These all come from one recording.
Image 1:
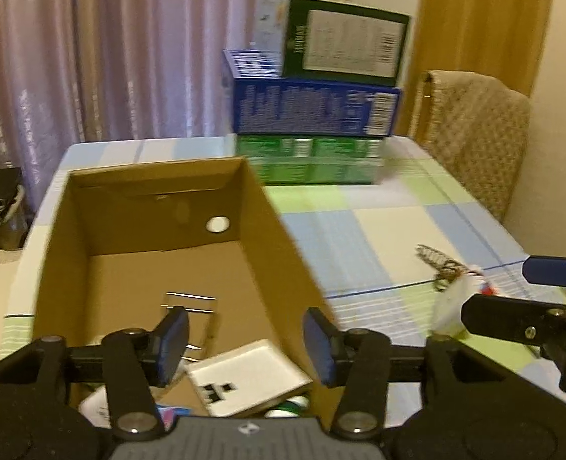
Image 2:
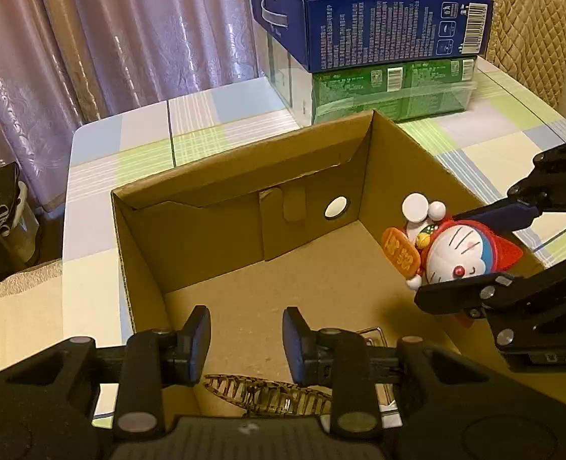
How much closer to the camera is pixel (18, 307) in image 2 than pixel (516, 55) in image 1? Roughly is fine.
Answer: 9 inches
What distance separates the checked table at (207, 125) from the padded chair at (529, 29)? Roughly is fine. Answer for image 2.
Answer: about 30 inches
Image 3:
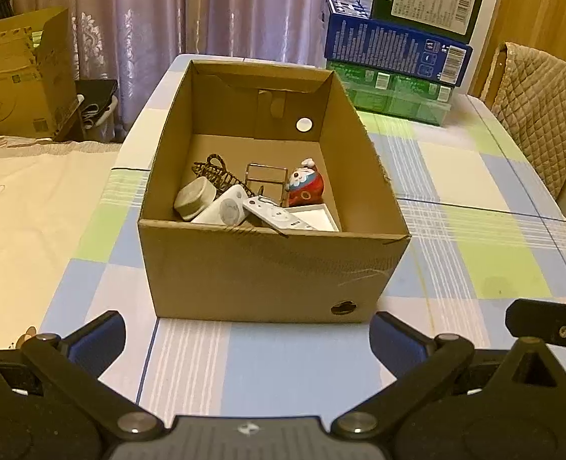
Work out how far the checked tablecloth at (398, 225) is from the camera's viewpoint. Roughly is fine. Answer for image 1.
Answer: about 23 inches
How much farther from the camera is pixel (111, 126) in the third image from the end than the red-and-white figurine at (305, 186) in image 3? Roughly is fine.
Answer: 38 inches
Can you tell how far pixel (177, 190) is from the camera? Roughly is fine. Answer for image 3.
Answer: about 18 inches
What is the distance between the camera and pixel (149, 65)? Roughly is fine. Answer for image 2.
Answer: about 50 inches
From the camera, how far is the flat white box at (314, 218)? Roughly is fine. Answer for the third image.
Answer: about 18 inches
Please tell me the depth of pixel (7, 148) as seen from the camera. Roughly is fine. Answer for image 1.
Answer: about 54 inches
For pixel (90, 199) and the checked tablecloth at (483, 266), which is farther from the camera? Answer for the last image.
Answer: pixel (90, 199)
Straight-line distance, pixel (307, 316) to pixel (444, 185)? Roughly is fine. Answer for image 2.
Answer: about 6 inches
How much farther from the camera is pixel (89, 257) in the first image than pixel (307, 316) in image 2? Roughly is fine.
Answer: 5 inches
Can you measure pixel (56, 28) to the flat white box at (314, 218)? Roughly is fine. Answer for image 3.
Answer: about 42 inches
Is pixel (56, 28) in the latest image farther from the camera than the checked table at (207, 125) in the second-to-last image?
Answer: yes
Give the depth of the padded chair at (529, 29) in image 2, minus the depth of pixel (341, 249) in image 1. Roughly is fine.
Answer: 4 inches
